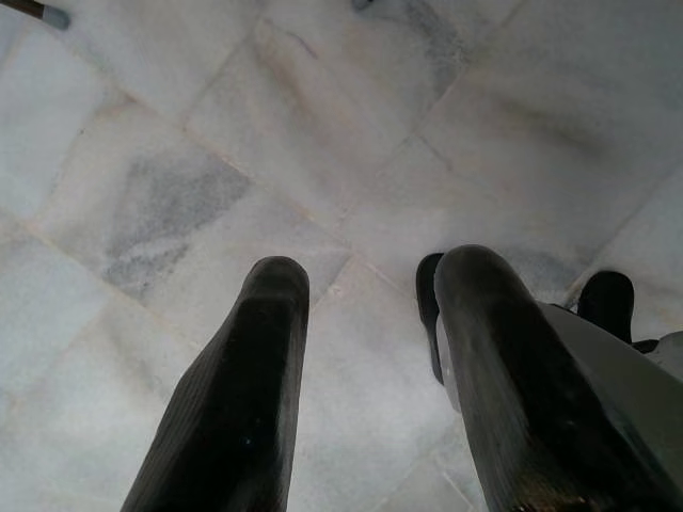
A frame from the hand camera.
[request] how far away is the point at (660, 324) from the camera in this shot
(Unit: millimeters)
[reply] Depth: 625 millimeters.
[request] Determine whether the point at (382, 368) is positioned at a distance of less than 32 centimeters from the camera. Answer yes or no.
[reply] no
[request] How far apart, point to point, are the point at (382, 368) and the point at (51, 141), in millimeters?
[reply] About 601 millimeters apart.
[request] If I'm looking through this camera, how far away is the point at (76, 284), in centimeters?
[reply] I'd estimate 65.8 centimeters.
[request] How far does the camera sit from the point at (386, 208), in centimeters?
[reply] That's 63.4 centimeters.
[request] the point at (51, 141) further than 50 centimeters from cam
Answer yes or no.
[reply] yes
